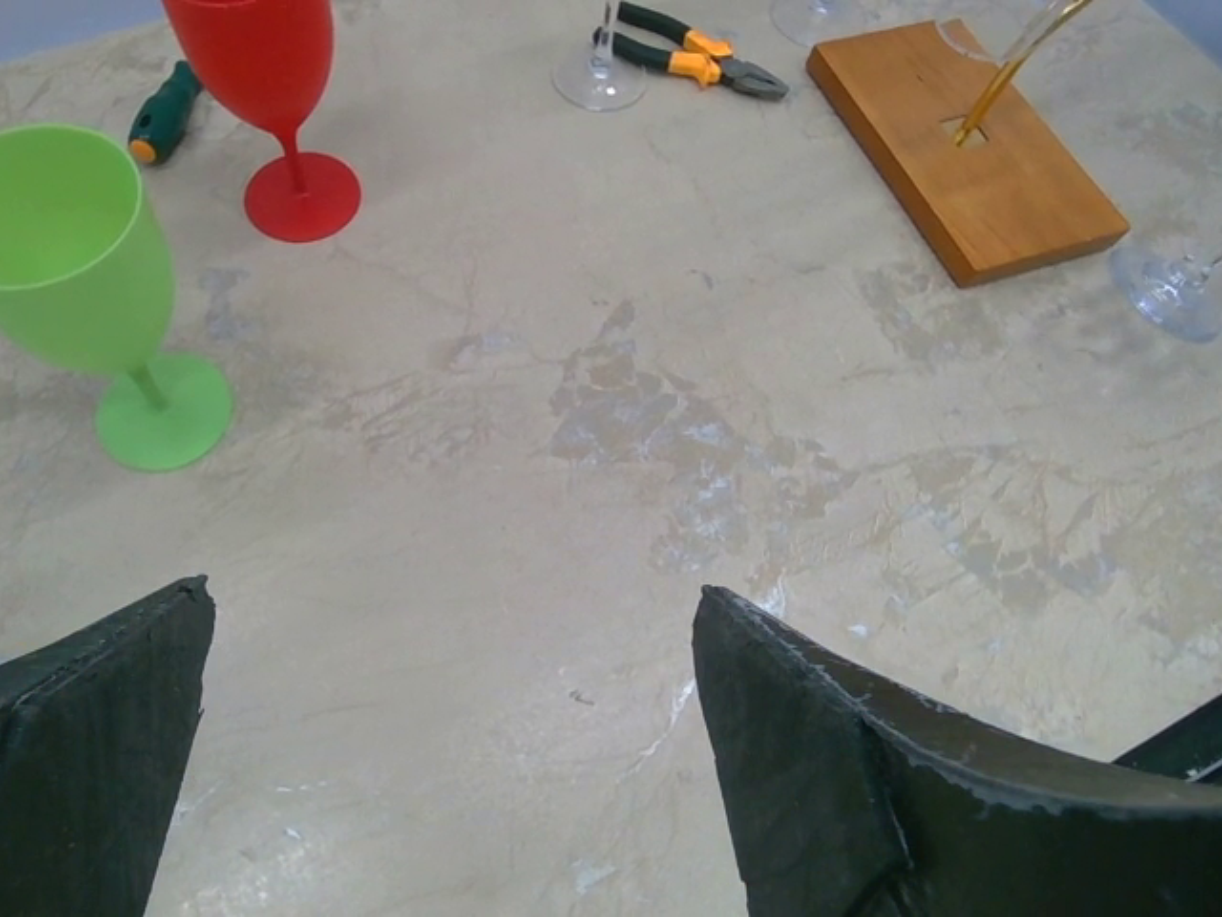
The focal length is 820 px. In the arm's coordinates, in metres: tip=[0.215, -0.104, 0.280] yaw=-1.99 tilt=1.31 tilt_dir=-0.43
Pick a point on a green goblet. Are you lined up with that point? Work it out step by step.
Green goblet: at (31, 220)
Spot straight below the gripper: (460, 769)
Offset right in the image ~ -0.190 m
Offset up in the image ~ 0.208 m
Image right, in the arm's axes = (cos(yaw), sin(yaw)) = (cos(-1.99), sin(-1.99)) = (-0.407, -0.913)
Image up, in the arm's axes = (-sin(yaw), cos(yaw)) = (0.913, -0.407)
Move = offset right * image right + offset up * image up = -0.190 * (-0.407, -0.913) + 0.208 * (0.913, -0.407) = (0.267, 0.089) m
New position = tip + move = (0.215, -0.104) + (0.267, 0.089) = (0.482, -0.015) m
Length of the move = sqrt(0.267**2 + 0.089**2) = 0.281 m
Lined up (within 0.02 m)? 0.281 >= 0.02, so no
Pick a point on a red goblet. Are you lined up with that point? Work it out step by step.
Red goblet: at (256, 42)
Spot straight below the gripper: (460, 769)
Offset right in the image ~ -0.102 m
Offset up in the image ~ 0.307 m
Image right, in the arm's axes = (cos(yaw), sin(yaw)) = (cos(-1.99), sin(-1.99)) = (-0.407, -0.913)
Image up, in the arm's axes = (-sin(yaw), cos(yaw)) = (0.913, -0.407)
Move = offset right * image right + offset up * image up = -0.102 * (-0.407, -0.913) + 0.307 * (0.913, -0.407) = (0.322, -0.032) m
New position = tip + move = (0.215, -0.104) + (0.322, -0.032) = (0.537, -0.136) m
Length of the move = sqrt(0.322**2 + (-0.032)**2) = 0.324 m
Lined up (within 0.02 m)? 0.324 >= 0.02, so no
